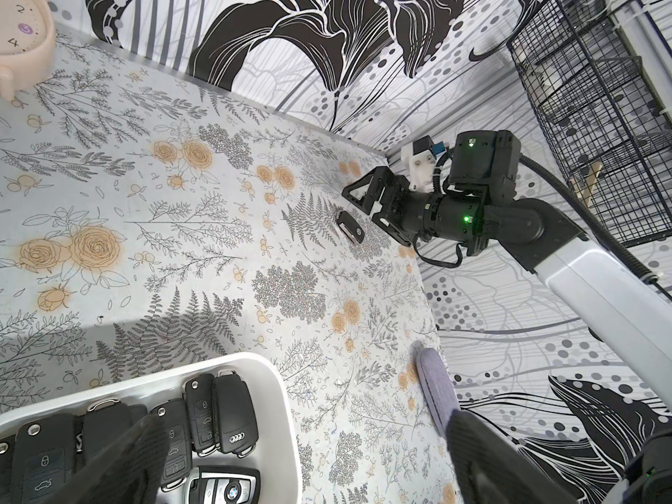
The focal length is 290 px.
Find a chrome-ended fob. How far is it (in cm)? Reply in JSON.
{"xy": [234, 419], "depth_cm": 29.1}
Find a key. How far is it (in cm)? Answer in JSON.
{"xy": [44, 444], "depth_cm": 20.6}
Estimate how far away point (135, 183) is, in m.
0.33
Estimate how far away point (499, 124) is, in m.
0.66
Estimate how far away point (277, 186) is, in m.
0.48
